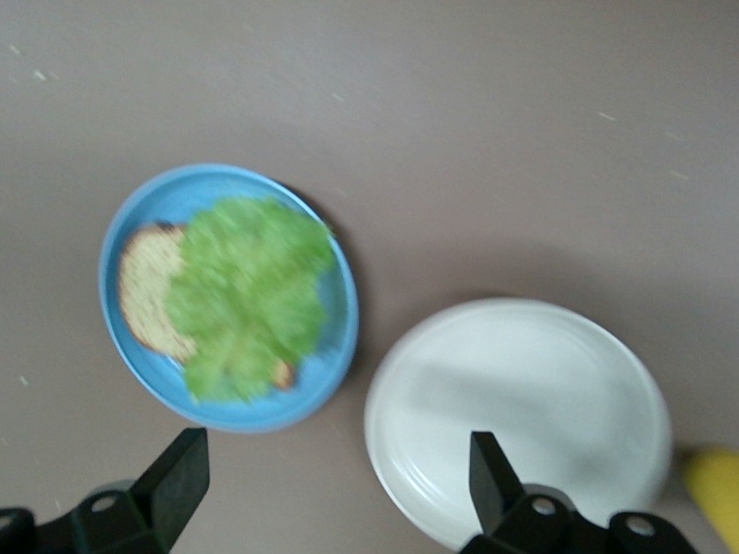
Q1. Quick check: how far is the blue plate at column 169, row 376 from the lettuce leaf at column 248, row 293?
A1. 11.0 cm

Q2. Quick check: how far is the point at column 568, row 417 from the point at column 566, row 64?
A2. 23.2 cm

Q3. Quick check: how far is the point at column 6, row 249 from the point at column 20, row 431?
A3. 17.2 cm

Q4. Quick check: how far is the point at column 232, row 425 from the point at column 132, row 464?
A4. 13.4 cm

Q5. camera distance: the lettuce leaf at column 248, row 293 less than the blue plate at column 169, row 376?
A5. yes

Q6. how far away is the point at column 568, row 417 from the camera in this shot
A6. 30.9 cm

